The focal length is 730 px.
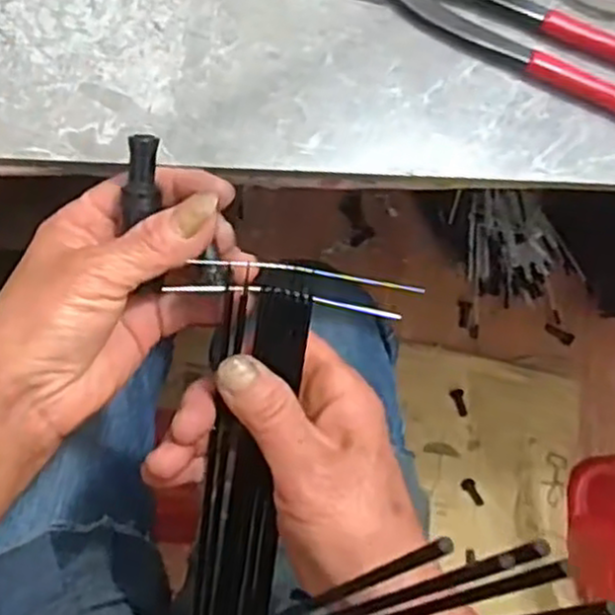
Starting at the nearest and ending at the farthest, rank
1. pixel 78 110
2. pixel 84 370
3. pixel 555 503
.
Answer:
pixel 84 370, pixel 78 110, pixel 555 503

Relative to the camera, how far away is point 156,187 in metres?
0.31

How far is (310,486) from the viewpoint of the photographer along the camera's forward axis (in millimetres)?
294

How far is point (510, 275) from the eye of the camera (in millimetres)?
1188

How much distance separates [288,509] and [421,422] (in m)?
0.90

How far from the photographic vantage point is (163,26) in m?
0.36

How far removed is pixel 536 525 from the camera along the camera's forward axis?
1.15m

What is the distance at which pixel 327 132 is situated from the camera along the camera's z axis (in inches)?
14.30

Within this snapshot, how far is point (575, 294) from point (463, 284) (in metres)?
0.17

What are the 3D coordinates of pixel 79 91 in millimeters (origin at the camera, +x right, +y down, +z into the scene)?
(-114, -108, 346)

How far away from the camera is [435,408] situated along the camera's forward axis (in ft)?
3.92

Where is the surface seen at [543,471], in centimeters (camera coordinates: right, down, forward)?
(33.3, 23.1, 115.7)

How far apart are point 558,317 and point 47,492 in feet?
3.04

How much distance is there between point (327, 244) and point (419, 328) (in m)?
0.19

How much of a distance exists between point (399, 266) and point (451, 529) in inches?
15.68

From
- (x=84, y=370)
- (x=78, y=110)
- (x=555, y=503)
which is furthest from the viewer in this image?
(x=555, y=503)

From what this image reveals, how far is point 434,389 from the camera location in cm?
119.6

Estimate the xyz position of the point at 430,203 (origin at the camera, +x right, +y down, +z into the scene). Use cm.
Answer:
(19.5, -17.1, 121.8)

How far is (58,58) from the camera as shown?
1.137ft

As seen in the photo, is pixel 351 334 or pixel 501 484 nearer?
pixel 351 334

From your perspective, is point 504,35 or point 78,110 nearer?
point 78,110

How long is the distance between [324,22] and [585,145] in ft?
0.47
